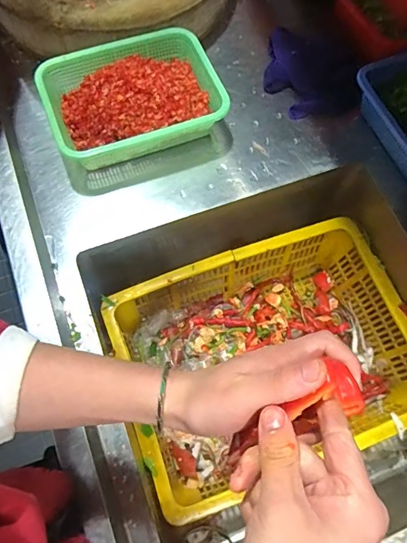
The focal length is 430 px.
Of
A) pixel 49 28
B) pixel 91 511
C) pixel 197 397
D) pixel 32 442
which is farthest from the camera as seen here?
pixel 49 28

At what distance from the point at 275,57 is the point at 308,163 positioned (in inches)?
9.18

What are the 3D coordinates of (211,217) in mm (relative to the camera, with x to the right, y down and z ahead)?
(12, -90, 720)

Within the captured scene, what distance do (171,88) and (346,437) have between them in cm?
59.8

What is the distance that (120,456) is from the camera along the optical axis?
564 mm

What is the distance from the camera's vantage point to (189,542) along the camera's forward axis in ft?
2.443

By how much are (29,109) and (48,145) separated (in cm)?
9.2

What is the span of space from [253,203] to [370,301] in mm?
306

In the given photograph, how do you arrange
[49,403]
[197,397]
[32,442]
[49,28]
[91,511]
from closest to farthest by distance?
[197,397]
[49,403]
[91,511]
[32,442]
[49,28]

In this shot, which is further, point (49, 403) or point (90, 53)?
point (90, 53)

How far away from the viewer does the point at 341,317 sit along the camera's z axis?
864 mm

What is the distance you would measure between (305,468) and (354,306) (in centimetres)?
64.3

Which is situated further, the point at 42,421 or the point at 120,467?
the point at 120,467

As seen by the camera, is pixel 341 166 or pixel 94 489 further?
pixel 341 166

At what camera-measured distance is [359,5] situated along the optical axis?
763 millimetres

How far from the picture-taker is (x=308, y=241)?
0.821 metres

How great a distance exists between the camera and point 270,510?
0.229 metres

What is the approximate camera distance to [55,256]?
0.653m

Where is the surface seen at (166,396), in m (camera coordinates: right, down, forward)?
(-0.026, 0.088, 0.308)

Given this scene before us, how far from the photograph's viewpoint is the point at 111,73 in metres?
0.672

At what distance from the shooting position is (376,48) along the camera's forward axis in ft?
2.461

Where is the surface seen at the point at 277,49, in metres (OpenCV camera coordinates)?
(0.136, -0.413, 0.806)

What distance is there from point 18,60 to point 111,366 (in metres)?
0.725
